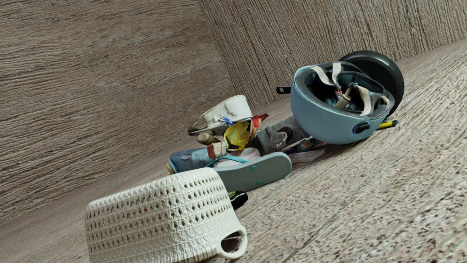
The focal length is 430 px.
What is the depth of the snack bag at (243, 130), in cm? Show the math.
Edge pixels: (226, 150), (268, 114)
Real size ≈ 15.2 cm
Size in pixels = sqrt((268 - 226)^2 + (150 - 114)^2) = 55 px
Distance from the camera = focal length * real size / size in pixels = 430 * 15.2 / 55 = 118.8 cm
